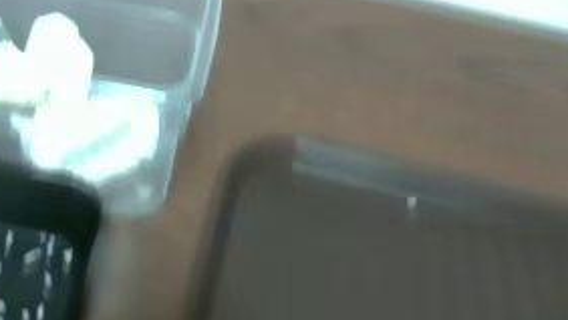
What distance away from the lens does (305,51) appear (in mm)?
540

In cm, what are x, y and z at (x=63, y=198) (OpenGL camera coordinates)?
(-11.7, -2.0, -33.5)

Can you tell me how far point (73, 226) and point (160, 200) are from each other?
0.05 m

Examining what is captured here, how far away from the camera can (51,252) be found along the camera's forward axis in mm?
336

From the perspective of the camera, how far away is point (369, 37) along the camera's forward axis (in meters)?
0.58

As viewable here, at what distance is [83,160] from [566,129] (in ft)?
1.24

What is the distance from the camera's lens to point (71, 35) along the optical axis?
1.171 ft

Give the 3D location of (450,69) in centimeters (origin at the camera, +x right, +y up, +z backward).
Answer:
(13.5, 7.5, -56.4)

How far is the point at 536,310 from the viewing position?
385mm

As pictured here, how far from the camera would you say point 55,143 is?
33.0 cm

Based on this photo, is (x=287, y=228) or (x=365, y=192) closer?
(x=287, y=228)

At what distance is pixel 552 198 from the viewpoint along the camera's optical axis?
0.47 metres

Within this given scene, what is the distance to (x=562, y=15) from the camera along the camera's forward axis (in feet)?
2.13

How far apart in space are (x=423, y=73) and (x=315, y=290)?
25.7 centimetres

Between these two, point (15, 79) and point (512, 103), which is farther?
point (512, 103)

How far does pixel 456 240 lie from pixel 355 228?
0.06m

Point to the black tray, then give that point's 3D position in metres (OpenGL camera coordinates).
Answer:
(57, 204), at (-0.121, -0.024, -0.337)

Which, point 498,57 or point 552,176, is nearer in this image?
point 552,176
